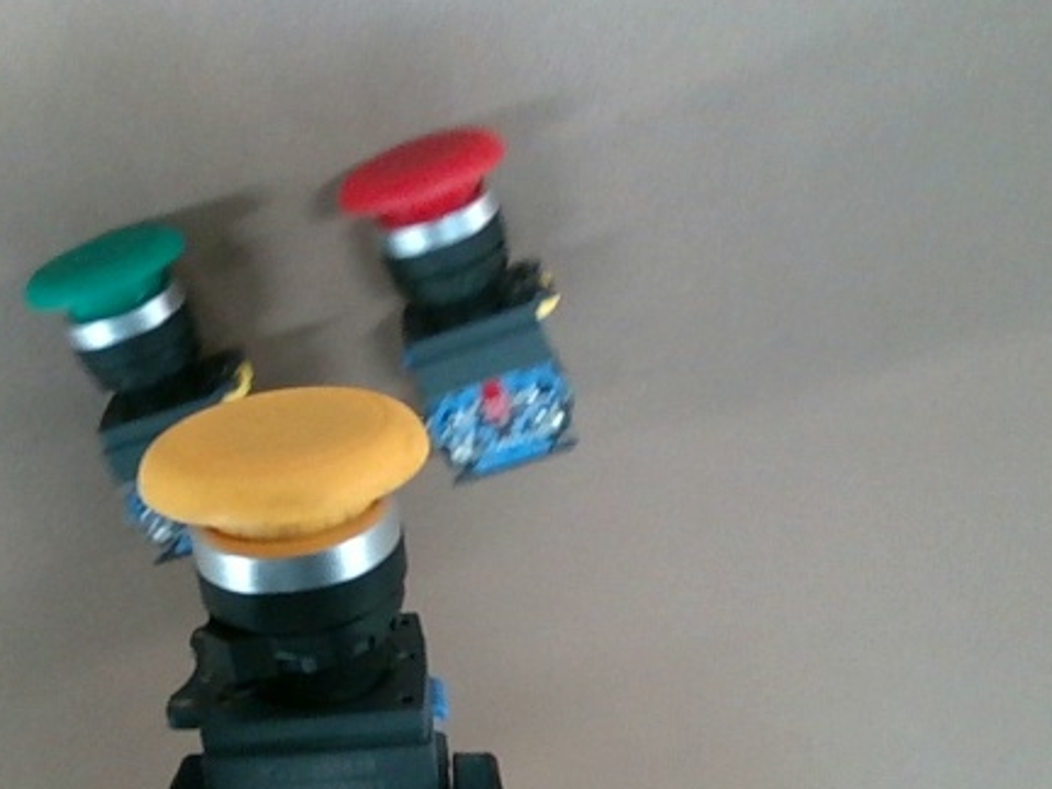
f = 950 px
<question>What does the red button measure lengthwise in centimetres?</question>
<answer>Estimated 3.8 cm.</answer>
<question>Where in the image can you see the yellow button?</question>
<answer>[291, 471]</answer>
